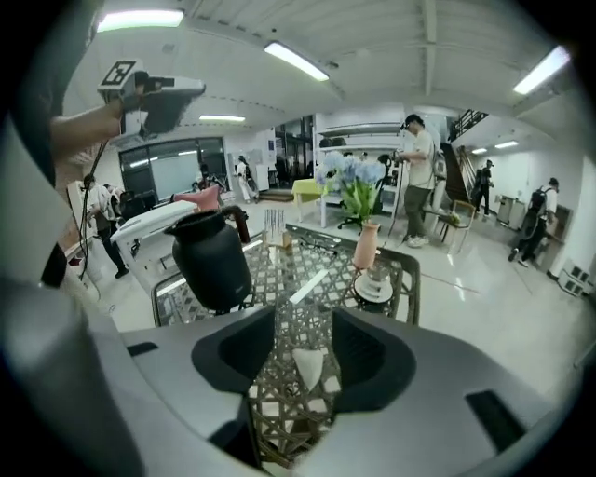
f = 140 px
Of the point at (258,299) and the lattice tabletop near (278,279), which sits deeper in the scene? -> the lattice tabletop near (278,279)
What depth would a depth sensor at the camera report for the vase near (364,245)? No need to be exact. -> 0.34 m
Distance, the lattice tabletop near (278,279) to the teapot near (209,257)? No need to be exact. -> 0.21 m
Tell me the distance between the point at (297,244) and the vase near (364,245). No need to be exact. -> 0.25 m
If I'm looking through this camera, how far away is the teapot near (209,257)? No need to be exact. -> 0.20 m
